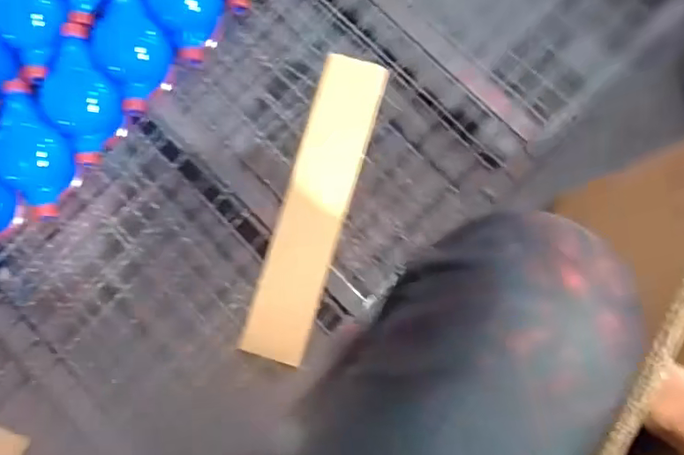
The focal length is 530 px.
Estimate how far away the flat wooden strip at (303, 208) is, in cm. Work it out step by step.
Edge pixels: (359, 59), (269, 358)
Physical span: about 37.2 cm
Apparent span = sqrt((359 - 269)^2 + (358 - 59)^2) = 312 px
Depth = focal length * physical span / apparent span = 530 * 37.2 / 312 = 63.2 cm
